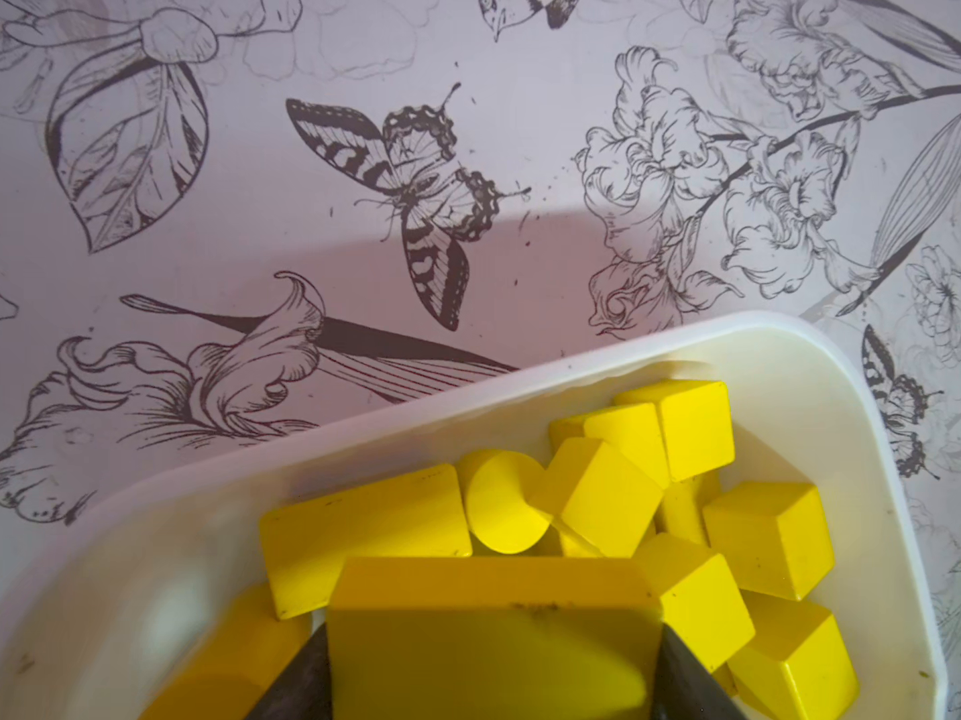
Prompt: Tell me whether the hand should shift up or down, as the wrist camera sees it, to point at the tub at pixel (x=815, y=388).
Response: up

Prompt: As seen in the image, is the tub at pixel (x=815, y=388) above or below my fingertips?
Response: above

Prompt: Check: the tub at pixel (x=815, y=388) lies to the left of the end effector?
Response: no

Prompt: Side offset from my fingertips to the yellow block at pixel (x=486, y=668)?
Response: 2 mm left

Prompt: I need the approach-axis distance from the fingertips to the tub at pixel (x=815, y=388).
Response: 74 mm

